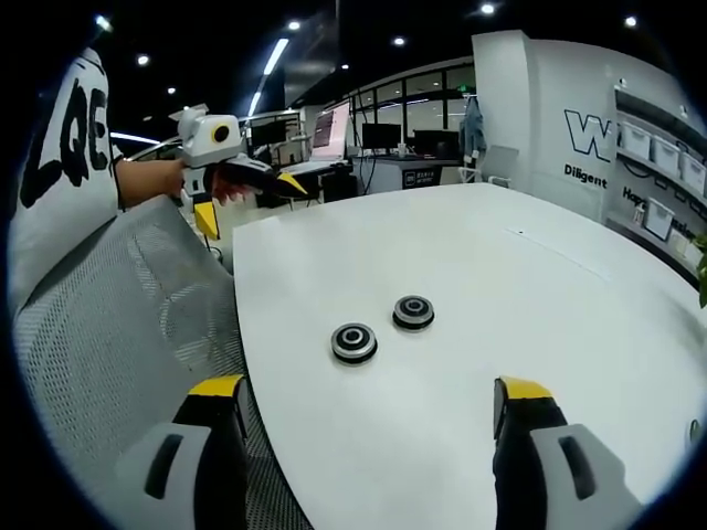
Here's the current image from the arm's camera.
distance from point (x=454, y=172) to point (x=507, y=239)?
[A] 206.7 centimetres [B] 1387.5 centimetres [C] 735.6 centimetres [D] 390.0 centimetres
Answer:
A
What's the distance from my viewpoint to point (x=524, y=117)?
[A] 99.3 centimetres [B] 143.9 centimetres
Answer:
B
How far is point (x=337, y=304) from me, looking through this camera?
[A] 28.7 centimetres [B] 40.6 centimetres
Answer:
A
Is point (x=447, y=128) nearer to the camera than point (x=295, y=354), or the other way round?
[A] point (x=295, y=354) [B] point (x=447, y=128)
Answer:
A
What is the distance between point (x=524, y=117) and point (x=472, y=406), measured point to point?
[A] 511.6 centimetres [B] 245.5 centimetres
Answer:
B
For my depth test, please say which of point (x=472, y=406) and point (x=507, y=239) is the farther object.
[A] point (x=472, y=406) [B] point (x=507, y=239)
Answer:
B
